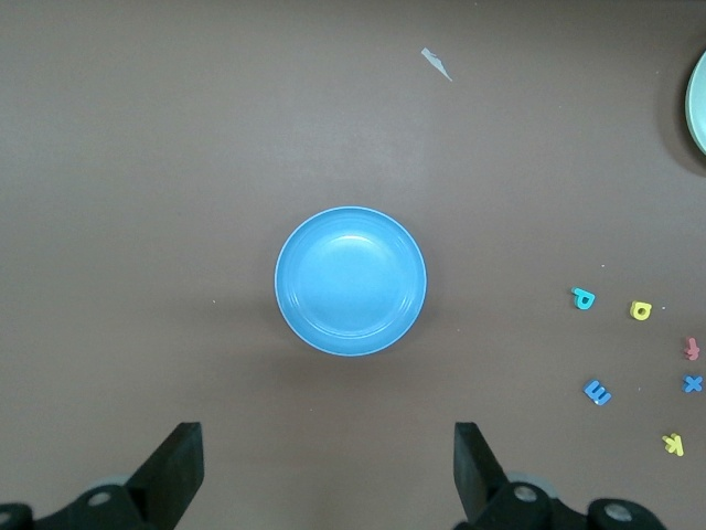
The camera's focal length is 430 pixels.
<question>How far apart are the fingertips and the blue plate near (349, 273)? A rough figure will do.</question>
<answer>42 cm</answer>
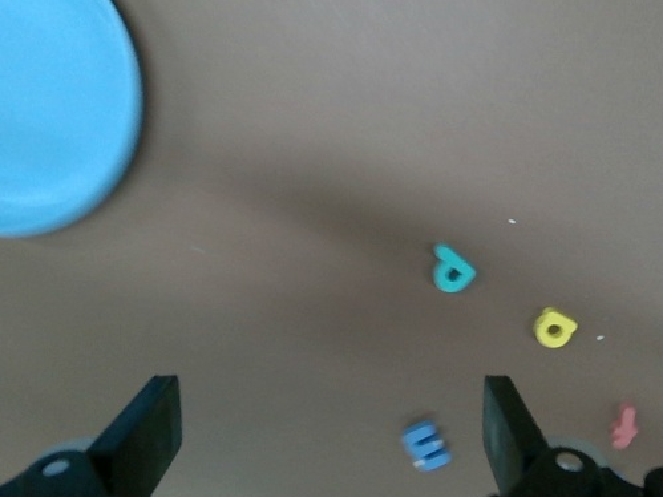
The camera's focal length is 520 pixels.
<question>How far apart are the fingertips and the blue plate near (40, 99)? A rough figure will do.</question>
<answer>30 cm</answer>
